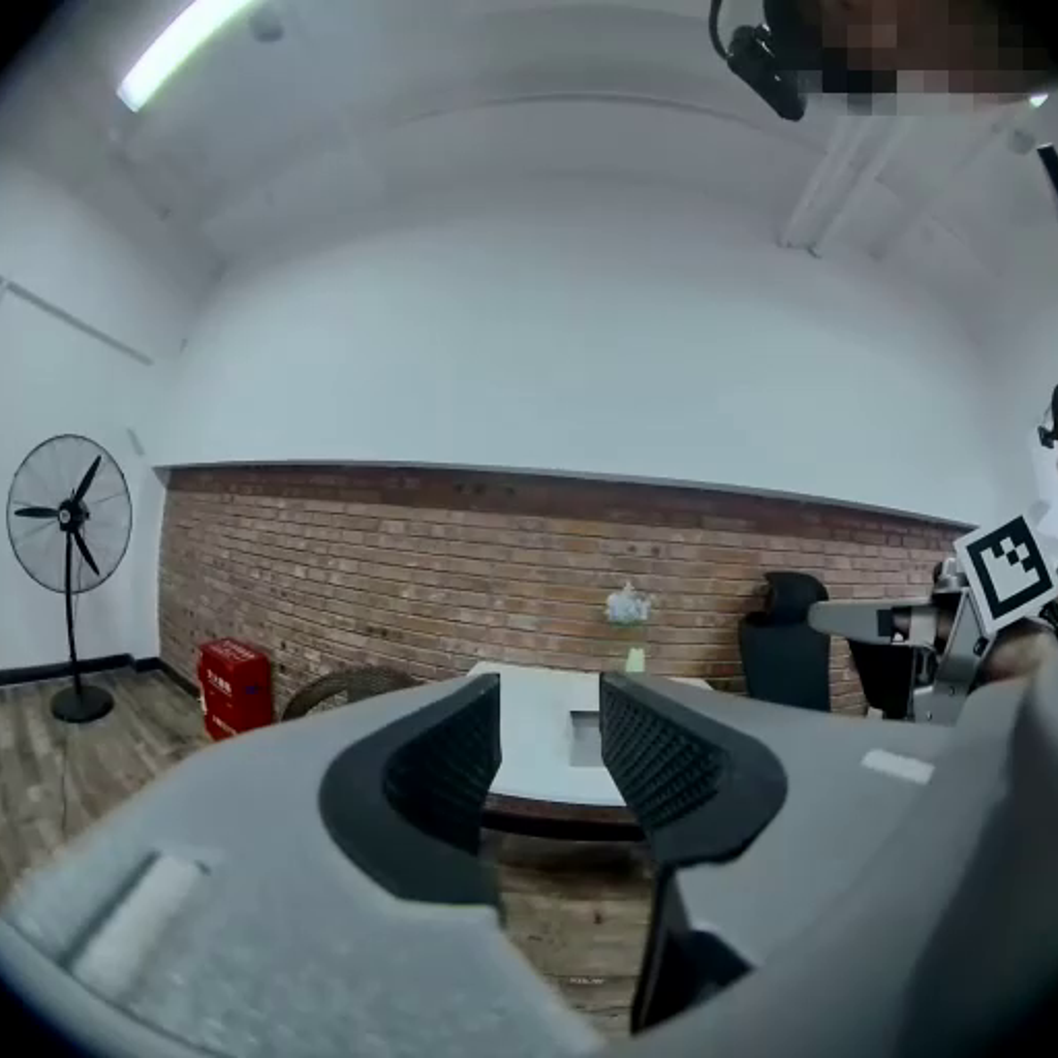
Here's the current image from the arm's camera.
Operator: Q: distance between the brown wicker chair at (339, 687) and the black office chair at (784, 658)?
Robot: 62.5 inches
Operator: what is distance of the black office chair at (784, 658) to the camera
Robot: 33.8 inches
